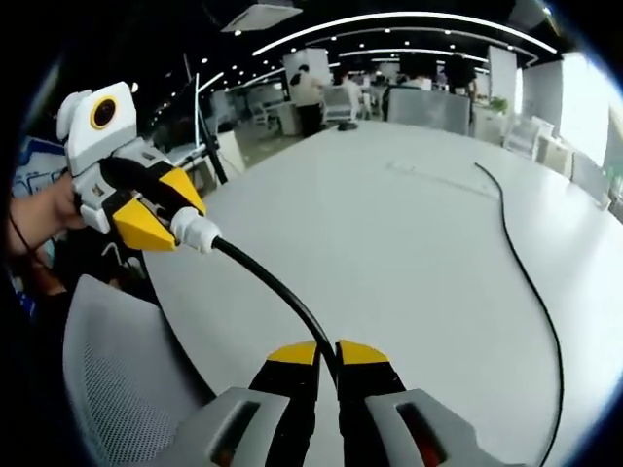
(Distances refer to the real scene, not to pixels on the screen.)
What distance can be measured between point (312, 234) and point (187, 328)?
0.254 meters

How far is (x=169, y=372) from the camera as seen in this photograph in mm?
181

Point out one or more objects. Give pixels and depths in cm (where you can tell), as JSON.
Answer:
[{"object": "gland", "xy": [195, 232], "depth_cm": 10.0}, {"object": "chair", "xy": [107, 389]}, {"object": "cable", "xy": [281, 291]}]

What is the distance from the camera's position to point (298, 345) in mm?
93

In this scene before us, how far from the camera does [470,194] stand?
367 millimetres

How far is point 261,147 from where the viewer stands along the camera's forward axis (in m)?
3.585

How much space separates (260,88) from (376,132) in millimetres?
5080

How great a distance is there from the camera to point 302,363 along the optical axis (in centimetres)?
7.7

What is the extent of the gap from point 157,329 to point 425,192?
0.576 m

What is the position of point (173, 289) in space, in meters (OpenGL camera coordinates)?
(-0.267, -0.086, -0.298)

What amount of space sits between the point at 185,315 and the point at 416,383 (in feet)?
1.055

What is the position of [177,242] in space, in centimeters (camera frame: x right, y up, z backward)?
(-8.6, 0.0, -10.2)

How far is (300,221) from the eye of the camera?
379 millimetres

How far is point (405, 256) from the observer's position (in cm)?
27.7

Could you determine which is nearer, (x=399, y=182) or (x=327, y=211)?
(x=327, y=211)

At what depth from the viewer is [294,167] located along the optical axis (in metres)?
0.586

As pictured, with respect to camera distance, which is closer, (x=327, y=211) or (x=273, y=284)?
(x=273, y=284)
